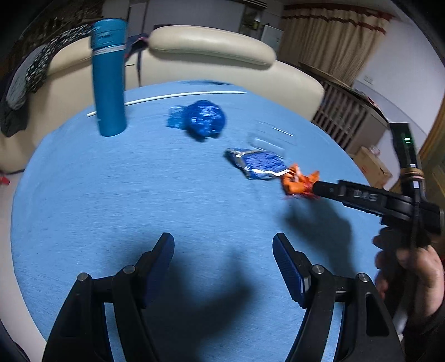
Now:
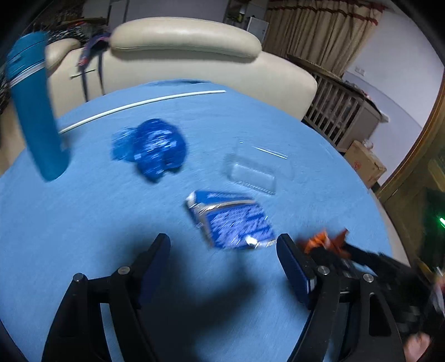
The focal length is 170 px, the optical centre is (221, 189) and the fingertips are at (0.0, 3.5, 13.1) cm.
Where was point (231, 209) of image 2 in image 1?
[257, 154]
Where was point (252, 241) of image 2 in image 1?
[273, 172]
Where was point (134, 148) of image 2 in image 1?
[189, 116]
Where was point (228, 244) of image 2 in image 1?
[259, 172]
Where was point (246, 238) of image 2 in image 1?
[269, 170]
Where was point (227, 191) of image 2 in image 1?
[252, 149]
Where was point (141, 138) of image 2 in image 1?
[196, 110]
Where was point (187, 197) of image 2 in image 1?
[226, 150]
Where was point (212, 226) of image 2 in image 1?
[246, 162]
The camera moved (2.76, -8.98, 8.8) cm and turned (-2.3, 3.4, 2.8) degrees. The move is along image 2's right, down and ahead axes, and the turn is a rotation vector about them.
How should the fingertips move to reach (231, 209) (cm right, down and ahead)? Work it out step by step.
In image 1: (257, 154)
Lens distortion: small
Without the rotation = (257, 154) rotated by (2.3, -3.4, -2.8) degrees = (245, 146)
Shift in y = 146 - 209 = -63 px
Pixels from centre = 146 - 189 = -43 px
Depth = (focal length * move down - pixels from centre * move ahead) / shift = (170 * (-8.98) - (-43) * 8.8) / (-63) = (-1526.6 - (-378.4)) / (-63) = -1148.2 / (-63) = 18.2 cm
Right of the camera = (x - centre x) * depth / focal length = (231 - 221) * 18.2 / 170 = 1.1 cm
Down from the camera = (y - centre y) * depth / focal length = (209 - 189) * 18.2 / 170 = 2.1 cm
From the fingertips = (right, down, depth) - fingertips = (1.1, 2.1, 18.2) - (0.0, 3.5, 13.1) = (1.1, -1.4, 5.1) cm
If I closed now, would that point be between the fingertips? no
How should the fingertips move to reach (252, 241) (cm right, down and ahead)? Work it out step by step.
In image 1: (273, 172)
Lens distortion: small
Without the rotation = (273, 172) rotated by (2.3, -3.4, -2.8) degrees = (261, 163)
Shift in y = 163 - 241 = -78 px
Pixels from centre = 163 - 189 = -26 px
Depth = (focal length * move down - pixels from centre * move ahead) / shift = (170 * (-8.98) - (-26) * 8.8) / (-78) = (-1526.6 - (-228.8)) / (-78) = -1297.8 / (-78) = 16.6 cm
Right of the camera ≈ 3.2 cm
Down from the camera ≈ 5.3 cm
From the fingertips = (right, down, depth) - fingertips = (3.2, 5.3, 16.6) - (0.0, 3.5, 13.1) = (3.2, 1.8, 3.5) cm
If I closed now, would that point be between the fingertips? no
